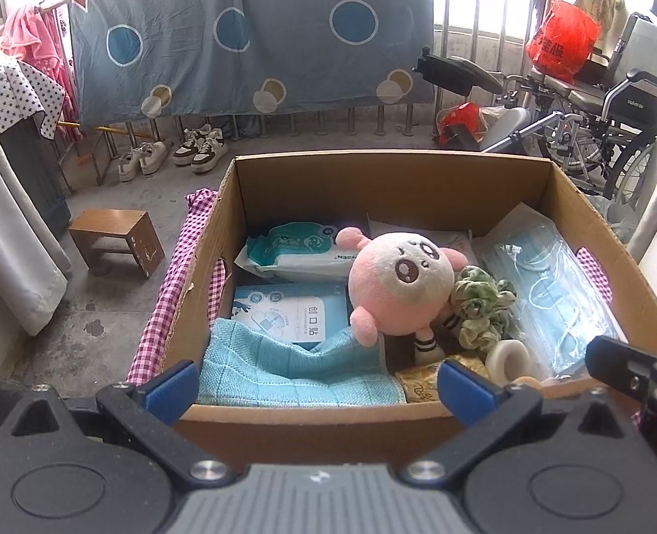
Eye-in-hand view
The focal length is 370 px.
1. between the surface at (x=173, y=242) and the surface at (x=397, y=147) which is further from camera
The surface at (x=397, y=147) is the more distant one.
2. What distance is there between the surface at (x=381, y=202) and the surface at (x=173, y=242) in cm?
I get 102.9 centimeters.
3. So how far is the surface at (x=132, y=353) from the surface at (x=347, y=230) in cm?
My estimate is 83.2 centimeters.
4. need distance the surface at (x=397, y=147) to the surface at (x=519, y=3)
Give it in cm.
My estimate is 103.4 centimeters.
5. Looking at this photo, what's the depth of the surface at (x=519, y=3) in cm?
It's about 128.2 centimeters away.
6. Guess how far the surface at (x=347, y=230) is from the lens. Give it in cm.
34.9 centimeters or so.
